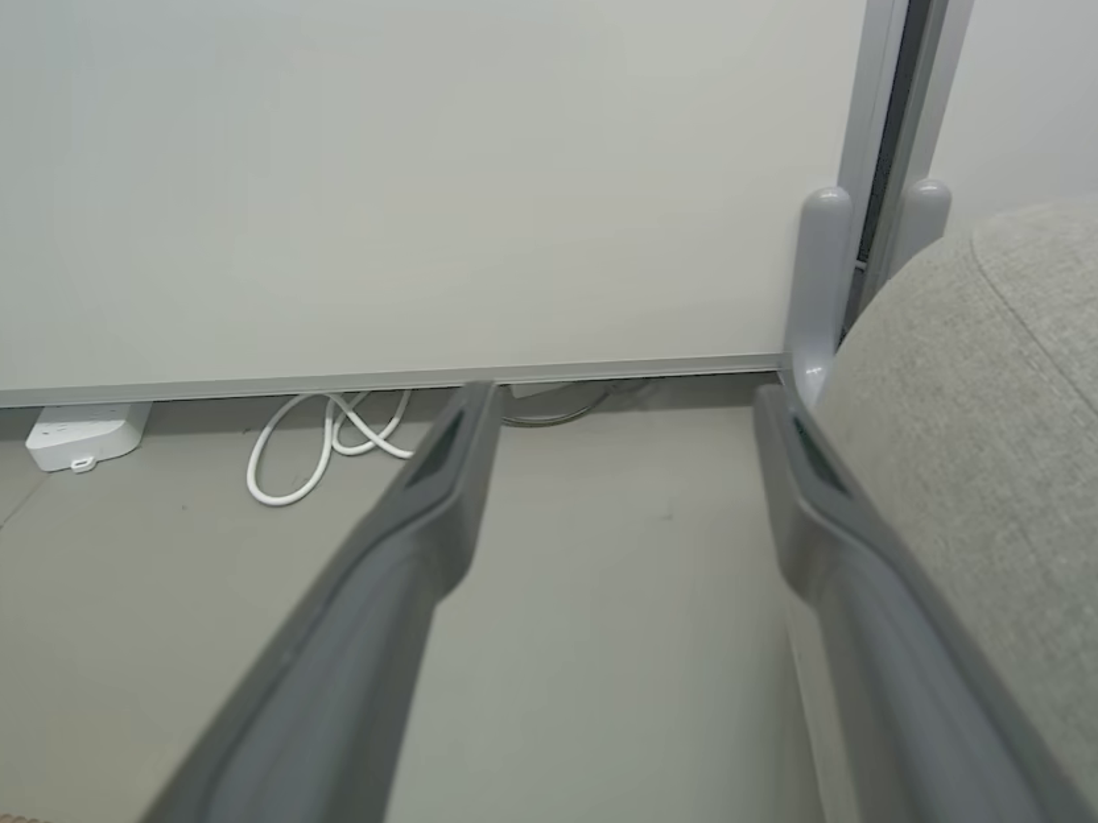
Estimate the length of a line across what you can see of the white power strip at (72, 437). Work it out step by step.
Real size: about 10.5 cm
Edge pixels: (26, 439), (141, 436)
Apparent size = sqrt((141 - 26)^2 + (439 - 436)^2) = 115 px
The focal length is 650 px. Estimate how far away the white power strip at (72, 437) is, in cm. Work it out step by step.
Depth = focal length * real size / apparent size = 650 * 10.5 / 115 = 59.3 cm
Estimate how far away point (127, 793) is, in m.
0.388
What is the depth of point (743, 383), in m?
0.704
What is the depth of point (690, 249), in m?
0.536
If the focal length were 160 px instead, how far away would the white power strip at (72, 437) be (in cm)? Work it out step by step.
Depth = focal length * real size / apparent size = 160 * 10.5 / 115 = 14.6 cm
